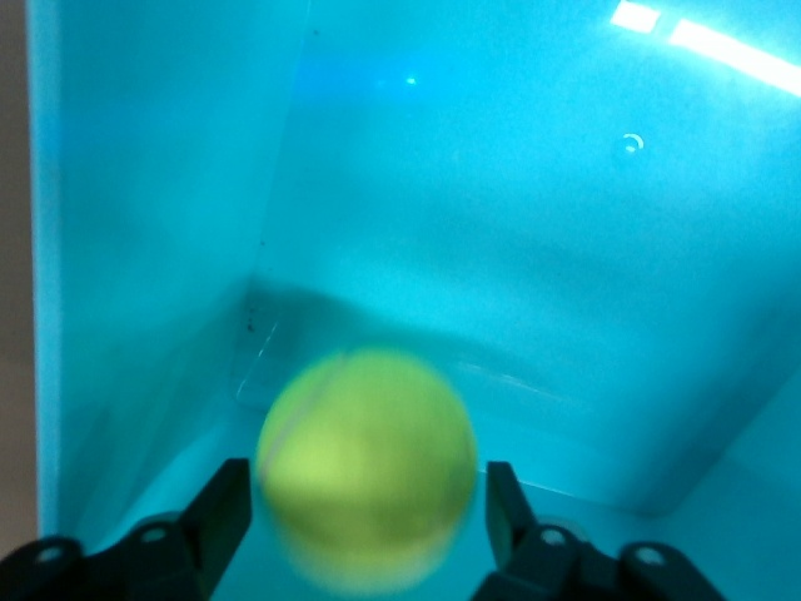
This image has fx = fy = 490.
- Quick sanity check: is the ball located at column 366, row 465 closer than 2.3 cm to the end effector tips?
- No.
